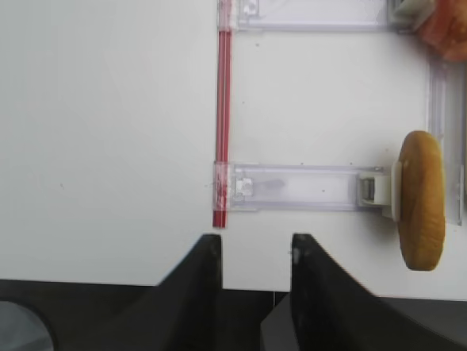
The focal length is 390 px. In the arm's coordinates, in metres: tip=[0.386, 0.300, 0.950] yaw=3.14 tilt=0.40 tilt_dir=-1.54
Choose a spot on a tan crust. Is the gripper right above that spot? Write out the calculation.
Tan crust: at (422, 225)
Going straight down, the gripper lands at: (257, 214)
Gap right in the picture ~ 0.091 m
Gap up in the picture ~ 0.000 m
Picture right, in the arm's axes = (cos(yaw), sin(yaw)) = (cos(3.14), sin(3.14)) = (-1.000, 0.002)
Picture up, in the arm's axes = (-sin(yaw), cos(yaw)) = (-0.002, -1.000)
Move = gap right * picture right + gap up * picture up = 0.091 * (-1.000, 0.002) + 0.000 * (-0.002, -1.000) = (-0.091, 0.000) m
Goal = tip + move = (0.386, 0.300) + (-0.091, 0.000) = (0.295, 0.300) m
Length of the move = sqrt((-0.091)**2 + 0.000**2) = 0.091 m
Lined up (within 0.02 m)? 0.091 >= 0.02, so no
